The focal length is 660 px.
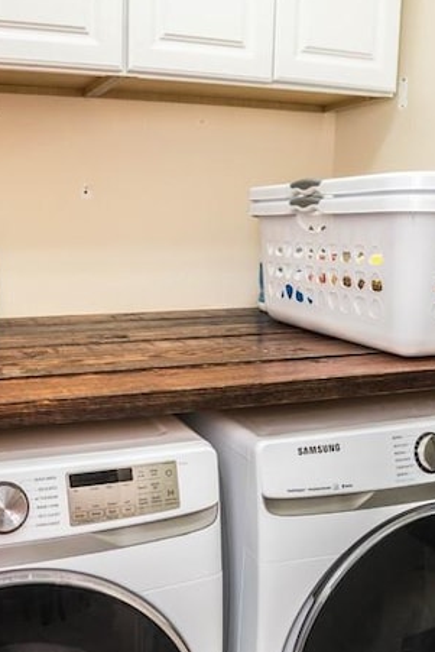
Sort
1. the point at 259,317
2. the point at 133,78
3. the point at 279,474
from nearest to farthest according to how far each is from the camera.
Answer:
the point at 279,474, the point at 133,78, the point at 259,317

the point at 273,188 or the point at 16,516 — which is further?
the point at 273,188

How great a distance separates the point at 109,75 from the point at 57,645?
1136mm

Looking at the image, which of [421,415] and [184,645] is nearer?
[184,645]

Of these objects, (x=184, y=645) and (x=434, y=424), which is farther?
(x=434, y=424)

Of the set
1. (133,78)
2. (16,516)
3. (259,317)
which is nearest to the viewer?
(16,516)

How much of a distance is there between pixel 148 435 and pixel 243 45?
95 cm

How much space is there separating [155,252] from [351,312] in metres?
0.64

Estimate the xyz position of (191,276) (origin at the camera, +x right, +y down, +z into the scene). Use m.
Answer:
(-0.08, -0.14, 1.90)

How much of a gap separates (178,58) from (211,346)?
637 mm

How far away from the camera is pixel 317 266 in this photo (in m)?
1.53

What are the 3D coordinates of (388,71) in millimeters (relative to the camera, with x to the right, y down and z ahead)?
(415, -634, 1745)

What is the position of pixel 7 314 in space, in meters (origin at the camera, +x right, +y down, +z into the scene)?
(-0.55, -0.03, 1.68)

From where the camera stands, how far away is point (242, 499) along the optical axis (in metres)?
1.14

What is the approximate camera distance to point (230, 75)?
1.54 metres

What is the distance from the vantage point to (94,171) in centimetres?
174

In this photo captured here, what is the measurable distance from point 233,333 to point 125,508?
0.67 metres

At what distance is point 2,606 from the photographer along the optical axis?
88 cm

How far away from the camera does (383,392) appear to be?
1.25 metres

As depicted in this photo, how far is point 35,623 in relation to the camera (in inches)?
36.0

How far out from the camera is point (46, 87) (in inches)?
64.7

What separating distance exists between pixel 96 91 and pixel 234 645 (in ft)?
4.19

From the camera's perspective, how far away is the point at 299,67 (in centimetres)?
161
